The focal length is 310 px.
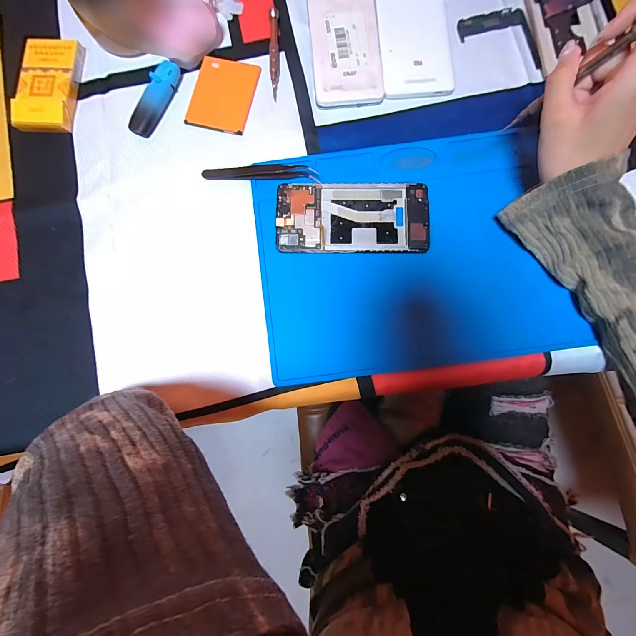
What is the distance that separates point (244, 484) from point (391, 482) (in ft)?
2.627

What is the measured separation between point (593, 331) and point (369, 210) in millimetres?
241

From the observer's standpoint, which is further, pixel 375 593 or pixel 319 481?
pixel 319 481

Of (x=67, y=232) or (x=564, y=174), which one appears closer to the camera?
(x=564, y=174)

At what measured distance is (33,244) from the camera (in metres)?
0.315

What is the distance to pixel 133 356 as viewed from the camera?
0.322 metres

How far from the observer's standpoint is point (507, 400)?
441 mm

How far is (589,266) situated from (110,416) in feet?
1.234

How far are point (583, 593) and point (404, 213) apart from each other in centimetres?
43.4

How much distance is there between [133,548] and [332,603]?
320mm

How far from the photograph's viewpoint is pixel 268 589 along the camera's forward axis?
100mm

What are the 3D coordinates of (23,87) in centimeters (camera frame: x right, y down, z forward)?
(-30.8, -24.2, 32.1)

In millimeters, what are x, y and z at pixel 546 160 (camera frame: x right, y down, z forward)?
(187, -129, 251)

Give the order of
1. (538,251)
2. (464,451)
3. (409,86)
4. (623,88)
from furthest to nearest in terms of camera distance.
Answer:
1. (464,451)
2. (409,86)
3. (538,251)
4. (623,88)

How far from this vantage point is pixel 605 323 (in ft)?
0.879

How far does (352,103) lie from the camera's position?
1.063ft

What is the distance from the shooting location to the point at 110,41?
0.338 meters

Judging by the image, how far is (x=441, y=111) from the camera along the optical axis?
0.329m

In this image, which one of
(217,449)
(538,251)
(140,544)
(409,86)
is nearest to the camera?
(140,544)

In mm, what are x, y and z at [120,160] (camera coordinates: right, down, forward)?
(-209, -167, 324)

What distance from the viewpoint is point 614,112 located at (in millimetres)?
214

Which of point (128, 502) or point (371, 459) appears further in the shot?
point (371, 459)

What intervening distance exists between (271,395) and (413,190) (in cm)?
24.3
